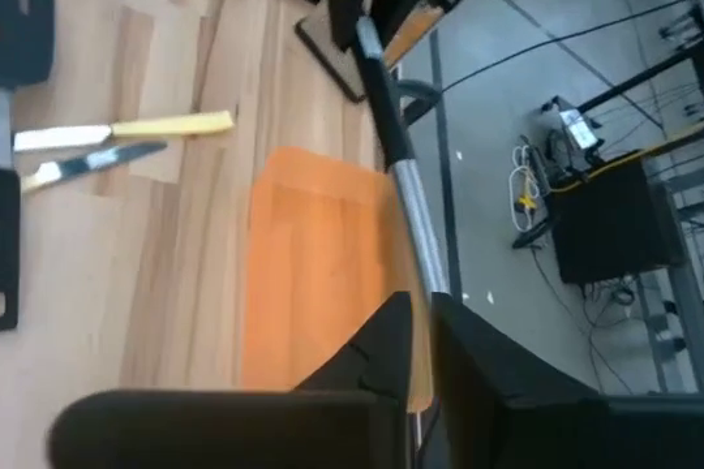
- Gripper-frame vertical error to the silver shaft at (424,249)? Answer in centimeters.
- You'd move 2.4 cm down.
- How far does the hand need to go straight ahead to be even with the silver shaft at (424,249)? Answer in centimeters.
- Estimated 10.1 cm.
